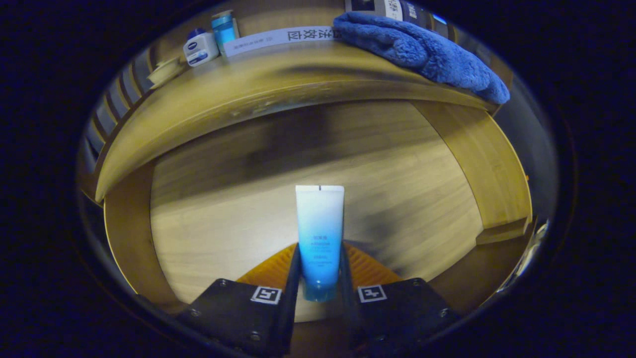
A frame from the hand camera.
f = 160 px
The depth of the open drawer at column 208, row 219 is 6.3 in.
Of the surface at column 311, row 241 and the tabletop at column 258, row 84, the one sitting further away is the surface at column 311, row 241.
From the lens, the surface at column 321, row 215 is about 4.6 in away.
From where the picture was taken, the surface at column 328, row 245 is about 4.7 in away.
